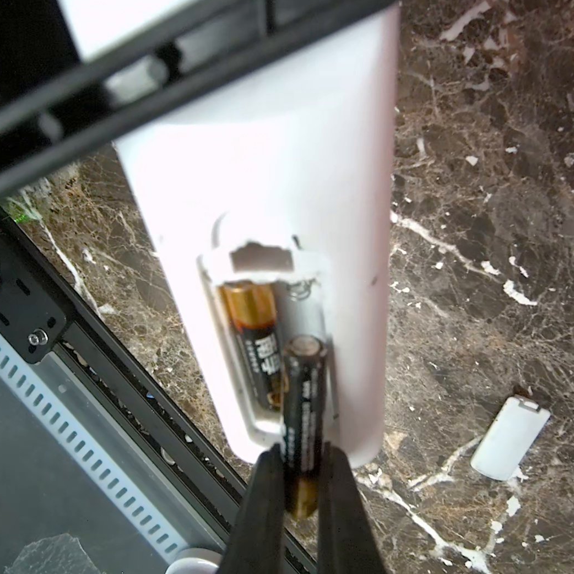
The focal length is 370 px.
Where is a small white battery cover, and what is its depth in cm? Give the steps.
Position in the image: (516, 427)
Edges: (490, 426), (528, 450)
Span in pixels = √((528 - 490)² + (450 - 426)²) = 45 px
Physical span ≈ 2.7 cm
Depth = focal length · physical span / span in pixels = 370 · 2.7 / 45 = 22.2 cm
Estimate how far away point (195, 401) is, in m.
0.30
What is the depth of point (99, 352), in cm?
31.1
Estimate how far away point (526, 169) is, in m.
0.20
